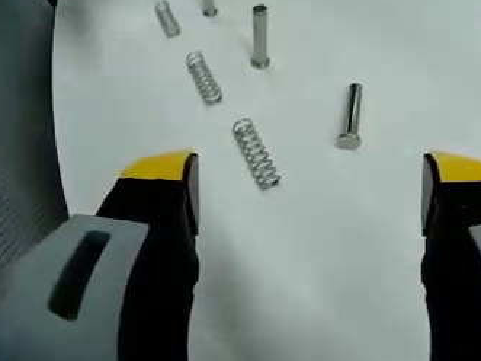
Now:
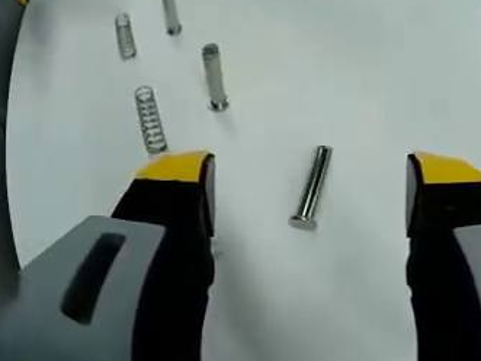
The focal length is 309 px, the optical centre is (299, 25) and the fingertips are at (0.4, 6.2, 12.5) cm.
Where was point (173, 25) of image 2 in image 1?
[209, 8]
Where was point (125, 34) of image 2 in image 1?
[167, 17]
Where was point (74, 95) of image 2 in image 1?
[126, 69]
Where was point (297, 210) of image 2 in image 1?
[343, 130]
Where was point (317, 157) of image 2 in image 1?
[352, 92]
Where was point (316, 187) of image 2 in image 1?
[357, 111]
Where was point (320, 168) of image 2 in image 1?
[355, 99]
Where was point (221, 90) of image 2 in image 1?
[265, 50]
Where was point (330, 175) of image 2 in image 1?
[363, 108]
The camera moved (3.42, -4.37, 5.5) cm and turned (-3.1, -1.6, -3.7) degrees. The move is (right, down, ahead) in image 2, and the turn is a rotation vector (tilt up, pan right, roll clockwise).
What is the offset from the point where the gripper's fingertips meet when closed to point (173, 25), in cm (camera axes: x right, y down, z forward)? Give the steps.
Same point in image 1: (209, 8)
Lens distortion: too large to triangulate
Depth by eye ~ 27.3 cm
Right of the camera ~ -11.8 cm
Down from the camera ~ 0.0 cm
From the fingertips = (right, down, depth) - fingertips = (-11.8, 0.0, 27.3) - (0.4, 6.2, 12.5) = (-12.2, -6.2, 14.8) cm
Between the fingers? no
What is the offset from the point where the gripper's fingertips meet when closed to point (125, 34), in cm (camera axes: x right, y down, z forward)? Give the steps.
Same point in image 1: (167, 17)
Lens distortion: too large to triangulate
Depth by eye ~ 26.8 cm
Right of the camera ~ -17.0 cm
Down from the camera ~ 0.8 cm
From the fingertips = (right, down, depth) - fingertips = (-17.0, 0.8, 26.8) - (0.4, 6.2, 12.5) = (-17.4, -5.4, 14.3) cm
Between the fingers? no
